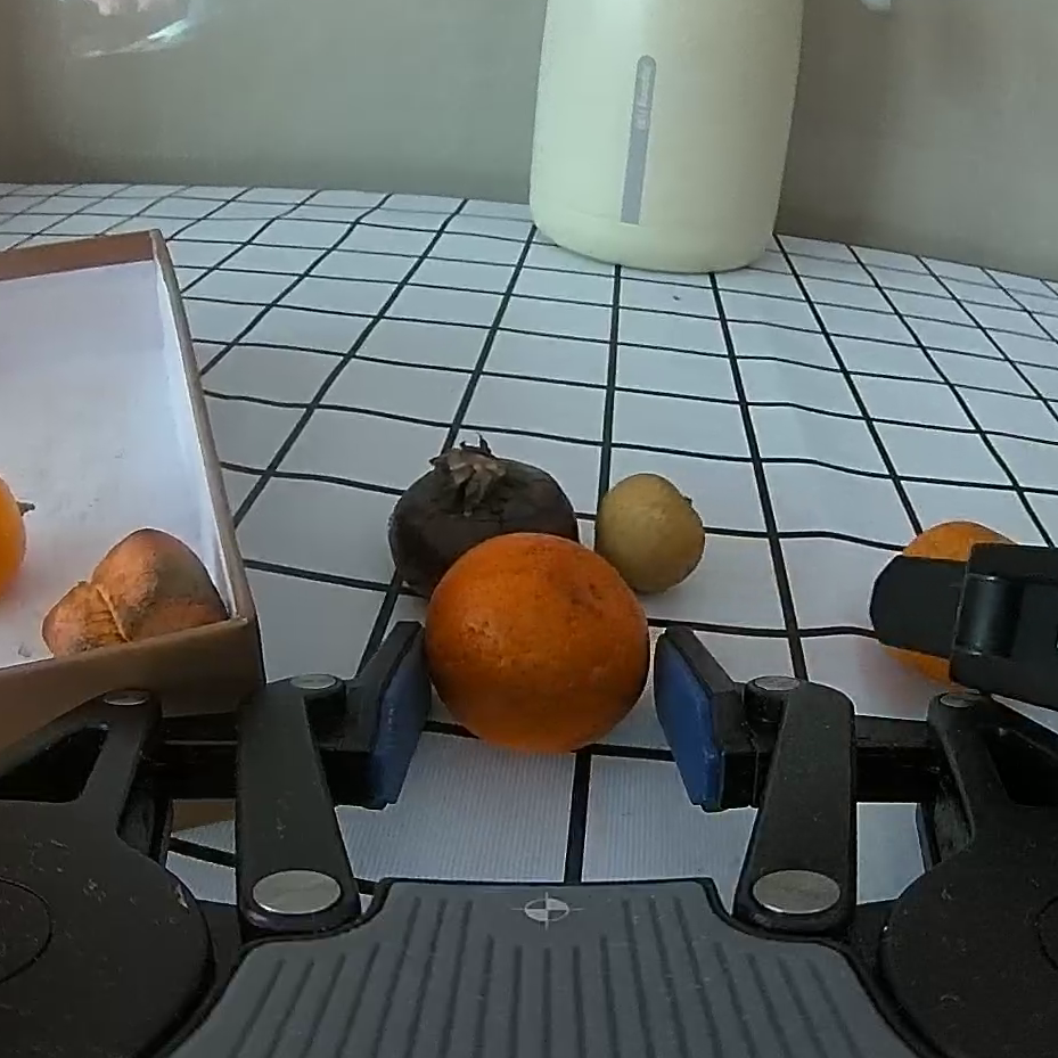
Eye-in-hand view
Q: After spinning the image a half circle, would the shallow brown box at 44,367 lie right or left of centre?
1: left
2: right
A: 2
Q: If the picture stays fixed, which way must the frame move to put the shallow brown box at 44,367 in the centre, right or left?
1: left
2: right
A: 1
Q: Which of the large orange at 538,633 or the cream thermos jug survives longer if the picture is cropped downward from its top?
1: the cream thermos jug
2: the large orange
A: 2
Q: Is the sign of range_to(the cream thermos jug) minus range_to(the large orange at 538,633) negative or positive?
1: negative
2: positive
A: 2
